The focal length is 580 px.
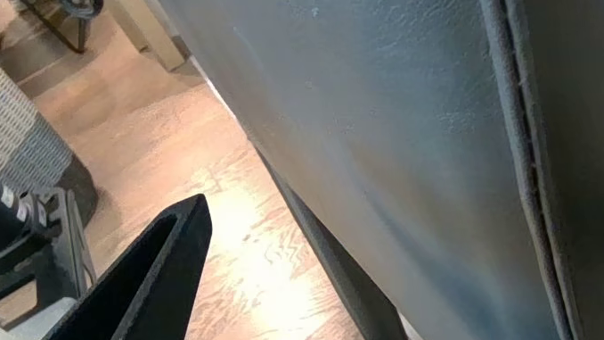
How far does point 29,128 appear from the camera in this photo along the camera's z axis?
1.438 metres

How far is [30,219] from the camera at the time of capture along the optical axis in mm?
542

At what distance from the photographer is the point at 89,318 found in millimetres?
91

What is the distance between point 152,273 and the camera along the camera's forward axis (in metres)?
0.099

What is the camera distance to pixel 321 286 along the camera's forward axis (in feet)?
3.482

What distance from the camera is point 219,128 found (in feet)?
5.318

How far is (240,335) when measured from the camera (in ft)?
3.410

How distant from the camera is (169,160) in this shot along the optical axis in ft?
5.249

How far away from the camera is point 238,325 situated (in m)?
1.060
